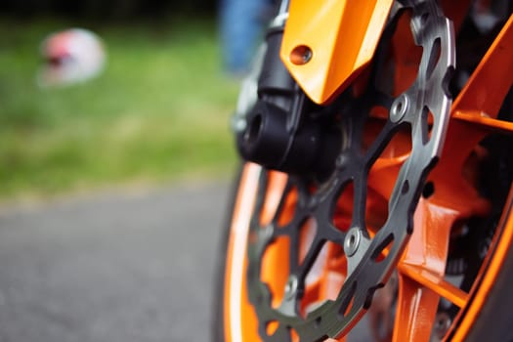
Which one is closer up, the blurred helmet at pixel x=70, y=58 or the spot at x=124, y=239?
the spot at x=124, y=239

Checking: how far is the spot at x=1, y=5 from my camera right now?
roughly 595cm

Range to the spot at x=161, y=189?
roughly 317cm

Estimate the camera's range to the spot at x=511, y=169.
roughly 162cm

